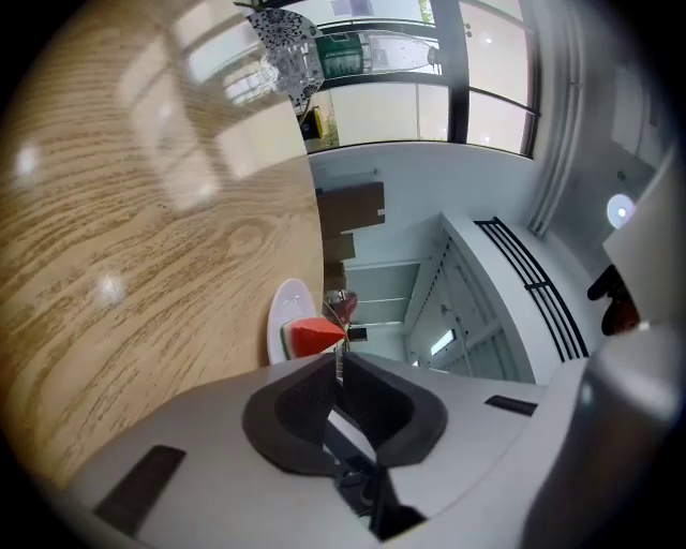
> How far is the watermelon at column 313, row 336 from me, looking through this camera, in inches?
6.6
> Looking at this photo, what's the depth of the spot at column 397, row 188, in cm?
213.7
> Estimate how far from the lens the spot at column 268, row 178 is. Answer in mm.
176
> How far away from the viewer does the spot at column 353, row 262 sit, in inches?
127.6
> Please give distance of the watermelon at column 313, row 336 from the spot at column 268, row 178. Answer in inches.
7.8
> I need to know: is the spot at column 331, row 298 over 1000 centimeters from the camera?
No
